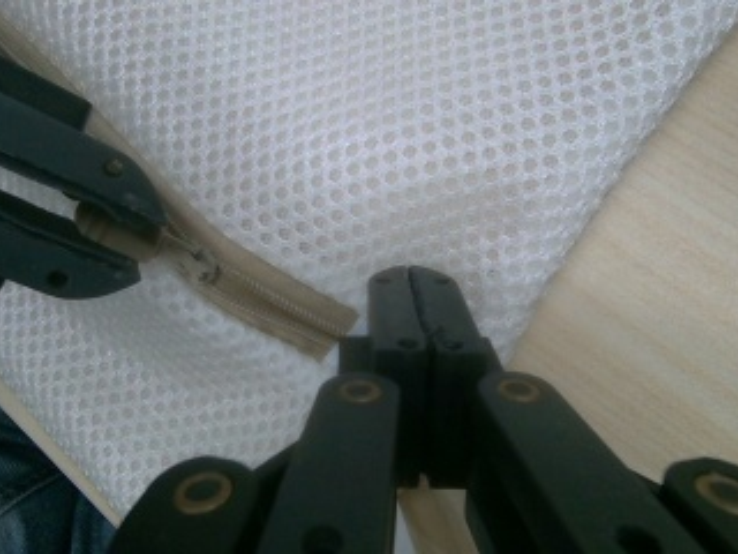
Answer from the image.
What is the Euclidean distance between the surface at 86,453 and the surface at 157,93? 9.5cm
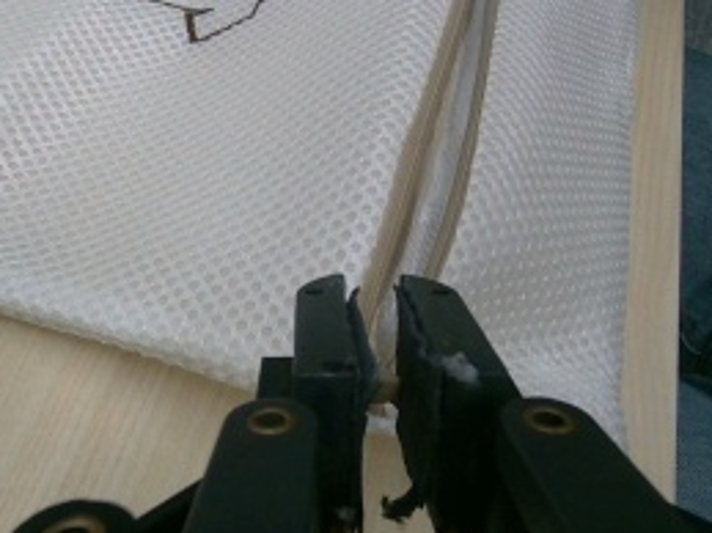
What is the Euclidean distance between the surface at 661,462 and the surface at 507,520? 12.1cm
